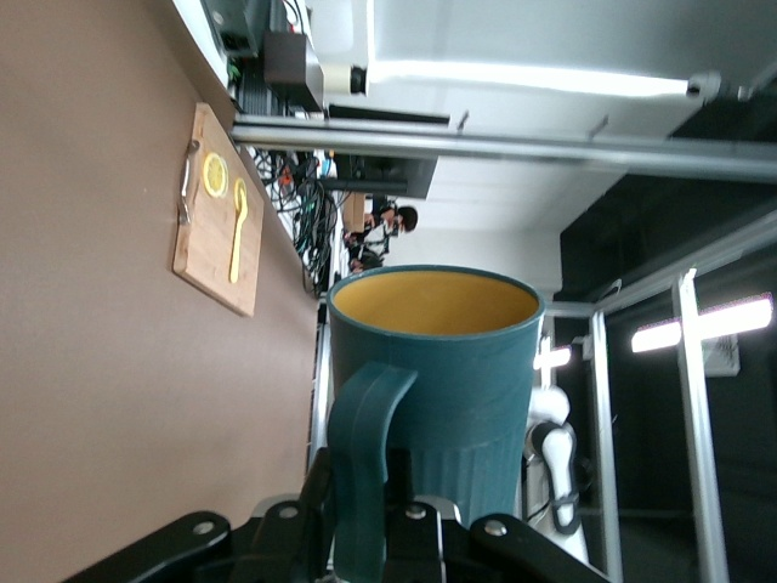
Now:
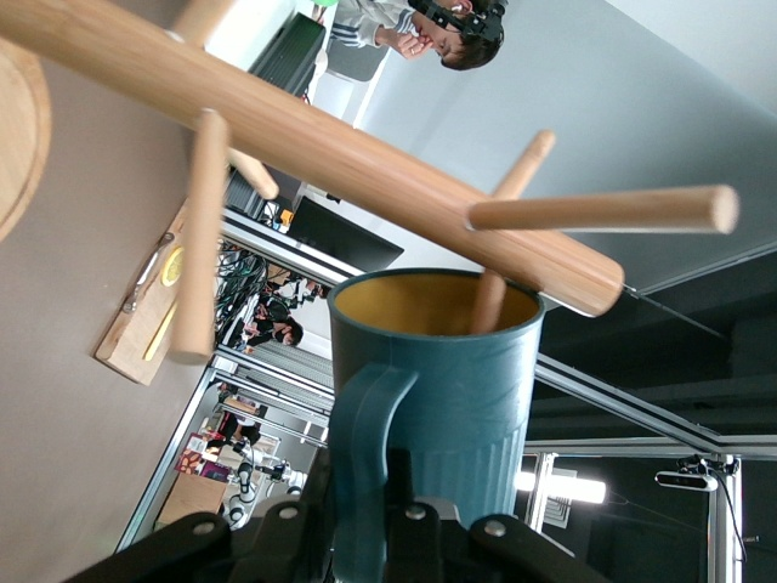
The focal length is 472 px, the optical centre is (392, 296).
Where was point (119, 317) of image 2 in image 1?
[180, 230]
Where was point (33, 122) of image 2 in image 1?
out of view
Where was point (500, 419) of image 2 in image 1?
moved
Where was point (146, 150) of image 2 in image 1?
[111, 25]
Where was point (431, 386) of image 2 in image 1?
moved
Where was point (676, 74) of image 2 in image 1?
out of view
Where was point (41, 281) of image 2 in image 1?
[60, 165]
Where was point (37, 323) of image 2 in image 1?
[81, 215]
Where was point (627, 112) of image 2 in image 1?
out of view
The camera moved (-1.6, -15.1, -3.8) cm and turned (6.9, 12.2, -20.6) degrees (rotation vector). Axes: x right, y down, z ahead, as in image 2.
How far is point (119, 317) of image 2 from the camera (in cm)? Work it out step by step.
Match in image 1: (180, 230)
Lens distortion: small
Without the rotation = (180, 230) rotated by (-6.9, -12.2, 20.6) degrees = (85, 185)
Parallax in y = 185 - 317 = -132 px
Pixels from centre = 185 - 296 = -111 px
Depth = (focal length * move down - pixels from centre * move ahead) / parallax = (472 * (-15.1) - (-111) * (-3.8)) / (-132) = (-7127.2 - 421.8) / (-132) = -7549 / (-132) = 57.2 cm
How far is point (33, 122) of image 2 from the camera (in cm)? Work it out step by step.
Match in image 1: out of view, so can't triangulate
Depth ≈ 26.4 cm
